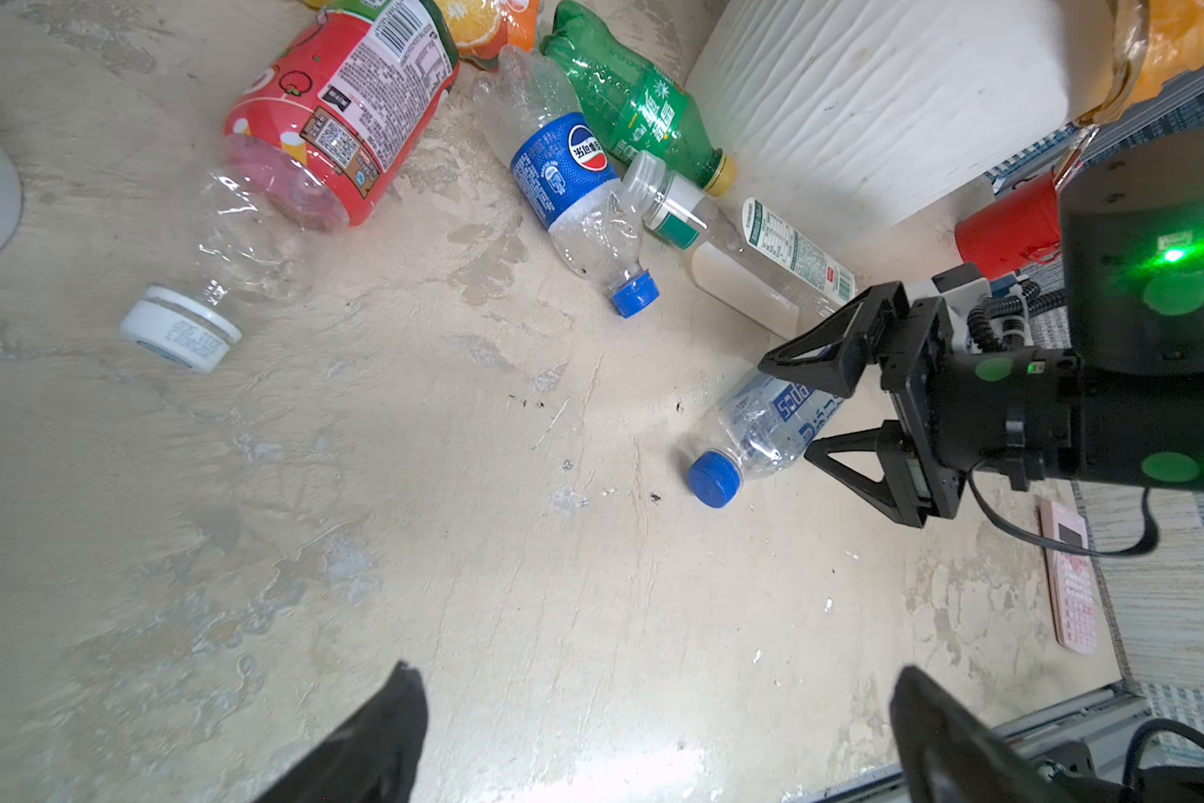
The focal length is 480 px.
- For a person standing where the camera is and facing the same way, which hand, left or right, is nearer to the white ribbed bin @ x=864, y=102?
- right
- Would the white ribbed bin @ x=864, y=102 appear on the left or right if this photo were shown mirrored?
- left
